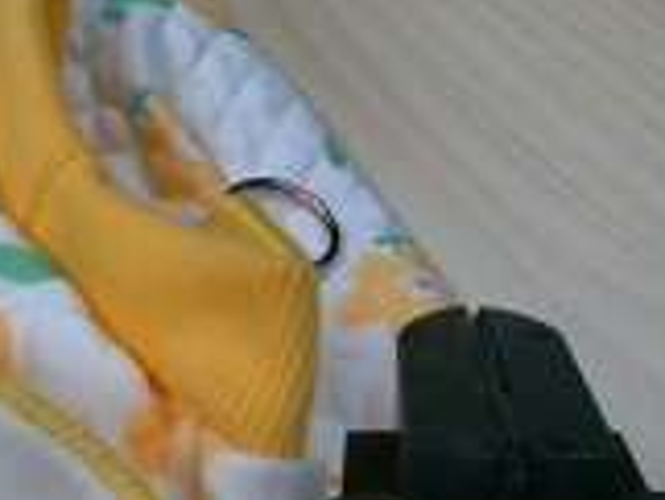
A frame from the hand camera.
Q1. Identify the one closer to the camera: point 514,146 or point 51,216. Answer in JSON.
A1. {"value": "point 51,216"}

Q2. What is the range offset of point 183,237 behind point 510,419 in centimetres? Round it. Answer in JSON.
A2. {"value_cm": 2}

Q3. Say the depth of point 419,105. Report lengths in centimetres. Round it. Answer in JSON.
A3. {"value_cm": 22}

Q4. Distance, point 270,72 to point 51,216 in centimetres? Round it. Answer in JSON.
A4. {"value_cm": 9}

Q5. i need the depth for point 634,55
Report lengths in centimetres. Round it. Answer in JSON.
A5. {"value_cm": 22}

Q6. How far off is point 270,72 from whoever took this picture in centimetres? Round it. Answer in JSON.
A6. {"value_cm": 20}

